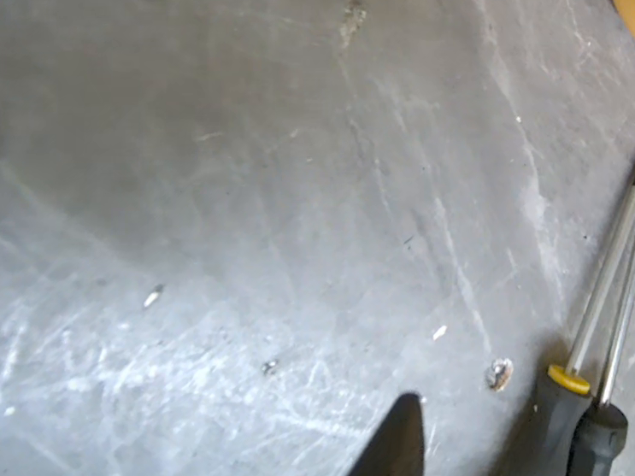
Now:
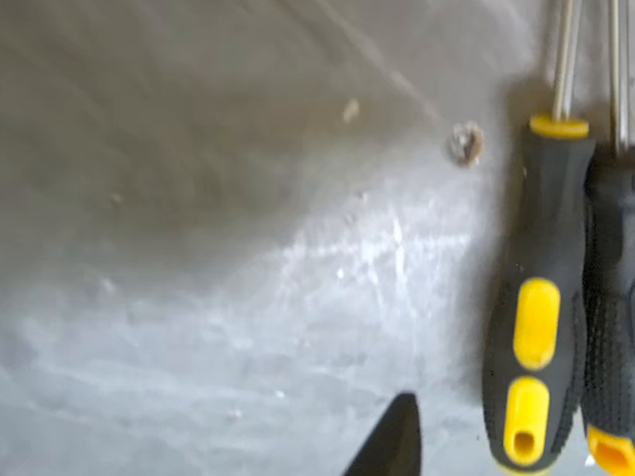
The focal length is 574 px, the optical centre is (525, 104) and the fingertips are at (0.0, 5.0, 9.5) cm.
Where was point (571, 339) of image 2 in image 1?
out of view
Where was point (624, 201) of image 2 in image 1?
[598, 450]
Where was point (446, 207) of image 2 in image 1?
[470, 420]
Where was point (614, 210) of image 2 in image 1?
[589, 456]
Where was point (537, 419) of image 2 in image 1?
out of view
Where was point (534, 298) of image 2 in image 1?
out of view
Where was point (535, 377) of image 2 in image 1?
out of view
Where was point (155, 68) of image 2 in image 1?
[339, 274]
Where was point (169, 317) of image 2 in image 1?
[258, 469]
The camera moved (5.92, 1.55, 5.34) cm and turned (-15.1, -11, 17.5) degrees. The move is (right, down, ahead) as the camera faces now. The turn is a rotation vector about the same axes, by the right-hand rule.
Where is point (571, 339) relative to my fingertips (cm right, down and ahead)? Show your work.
In image 1: out of view, so can't triangulate
Depth ≈ 13.8 cm
Right of the camera ≈ 1.1 cm
Down from the camera ≈ 5.3 cm
Offset = (right, down, depth) − fingertips = (1.1, 5.3, 13.8) − (0.0, 5.0, 9.5) = (1.1, 0.3, 4.3) cm
Between the fingers? no
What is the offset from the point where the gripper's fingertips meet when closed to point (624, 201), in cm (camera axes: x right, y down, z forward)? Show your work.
In image 1: (598, 450)
Lens distortion: small
Without the rotation = (598, 450) rotated by (15.1, 11, -17.5) degrees = (774, 233)
Disparity in x = 774 − 624 = 150 px
Pixels from centre = 774 − 525 = 249 px
Depth = (focal length × move right − pixels from centre × move ahead) / disparity = (574 × 5.92 − 249 × 5.34) / 150 = (3398.08 − 1329.66) / 150 = 2068.42 / 150 = 13.8 cm
Right of the camera = (x − centre x) × depth / focal length = (624 − 525) × 13.8 / 574 = 2.4 cm
Down from the camera = (y − centre y) × depth / focal length = (201 − 104) × 13.8 / 574 = 2.3 cm
Offset = (right, down, depth) − fingertips = (2.4, 2.3, 13.8) − (0.0, 5.0, 9.5) = (2.4, -2.7, 4.3) cm
Between the fingers? no
